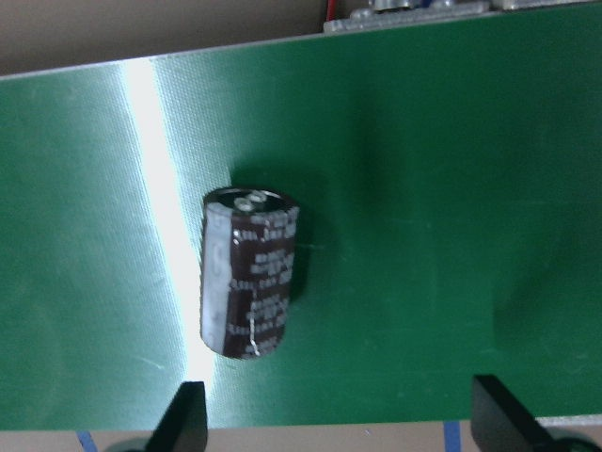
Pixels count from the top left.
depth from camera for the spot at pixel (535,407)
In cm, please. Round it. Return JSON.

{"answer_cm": 17}

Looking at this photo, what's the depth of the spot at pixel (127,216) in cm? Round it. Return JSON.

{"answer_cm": 16}

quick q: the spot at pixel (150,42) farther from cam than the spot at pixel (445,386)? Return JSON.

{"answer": true}

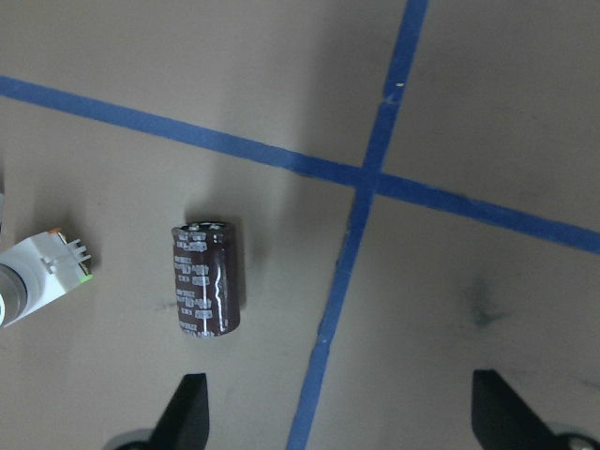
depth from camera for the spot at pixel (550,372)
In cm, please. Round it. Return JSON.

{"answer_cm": 24}

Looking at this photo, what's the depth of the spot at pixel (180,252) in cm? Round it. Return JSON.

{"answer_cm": 21}

